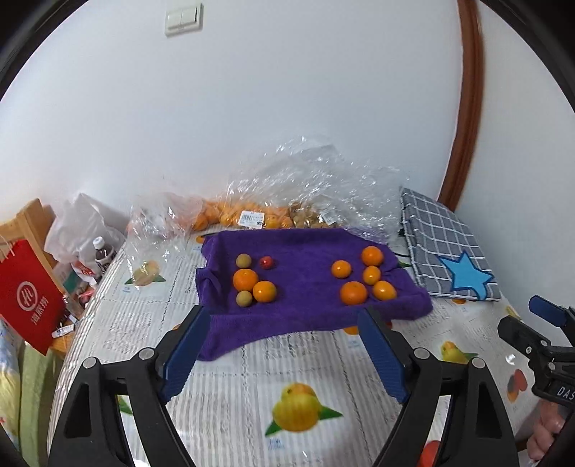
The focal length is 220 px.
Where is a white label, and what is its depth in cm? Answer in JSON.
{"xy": [252, 218], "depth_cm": 49.5}
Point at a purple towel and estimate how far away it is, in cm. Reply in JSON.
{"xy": [309, 316], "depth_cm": 27.4}
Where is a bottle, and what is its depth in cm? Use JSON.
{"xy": [102, 252], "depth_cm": 40.1}
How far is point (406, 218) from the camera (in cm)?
48.2
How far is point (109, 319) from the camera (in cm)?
26.8
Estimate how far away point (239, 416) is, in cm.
18.9
